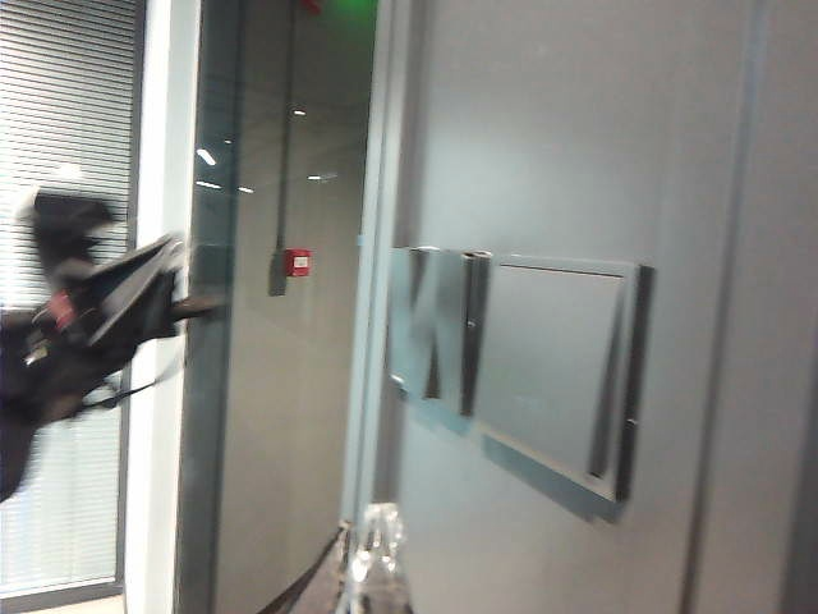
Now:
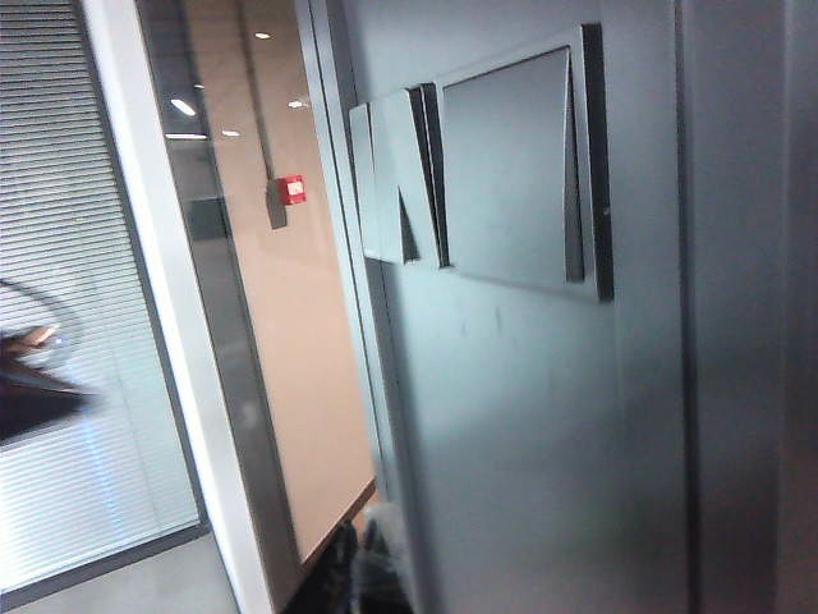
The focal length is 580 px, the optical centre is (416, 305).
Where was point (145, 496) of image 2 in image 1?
[66, 538]
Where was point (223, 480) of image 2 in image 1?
[154, 539]
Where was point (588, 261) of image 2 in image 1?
[610, 459]
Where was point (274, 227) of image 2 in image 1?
[271, 293]
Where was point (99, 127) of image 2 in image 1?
[127, 162]
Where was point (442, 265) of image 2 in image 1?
[462, 412]
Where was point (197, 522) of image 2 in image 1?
[110, 580]
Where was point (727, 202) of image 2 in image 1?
[745, 457]
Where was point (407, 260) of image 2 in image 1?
[426, 396]
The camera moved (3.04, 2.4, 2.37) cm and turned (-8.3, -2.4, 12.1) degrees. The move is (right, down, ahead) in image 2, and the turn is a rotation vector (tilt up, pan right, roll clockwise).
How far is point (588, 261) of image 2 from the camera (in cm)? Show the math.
Match in image 1: (610, 459)
Lens distortion: small
Corrected for the turn = (610, 459) rotated by (8.3, 2.4, -12.1) degrees = (652, 328)
Disparity in y = 328 - 261 = 67 px
Pixels from centre = 328 - 305 = 23 px
Depth = (focal length * move down - pixels from centre * move ahead) / disparity = (580 * 2.4 - 23 * 2.37) / 67 = (1392 - 54.51) / 67 = 1337.49 / 67 = 20.0 cm
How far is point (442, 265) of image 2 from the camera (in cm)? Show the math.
Match in image 1: (462, 412)
Lens distortion: small
Corrected for the turn = (462, 412) rotated by (8.3, 2.4, -12.1) degrees = (498, 313)
Disparity in x = 498 - 442 = 56 px
Pixels from centre = 498 - 416 = 82 px
Depth = (focal length * move right - pixels from centre * move ahead) / disparity = (580 * 3.04 - 82 * 2.37) / 56 = (1763.2 - 194.34) / 56 = 1568.86 / 56 = 28.0 cm
